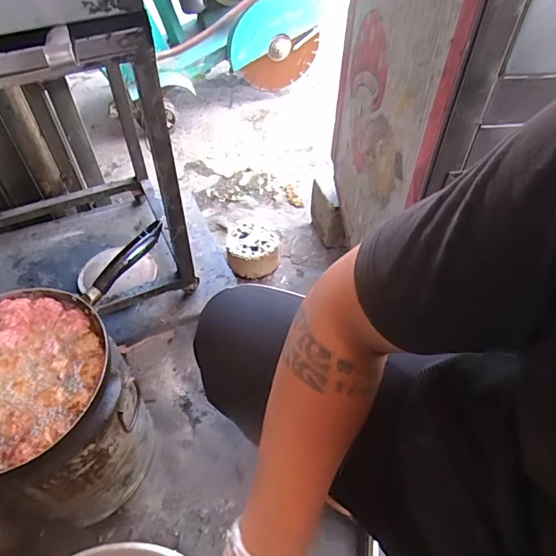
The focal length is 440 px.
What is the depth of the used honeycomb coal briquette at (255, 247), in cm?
118.5
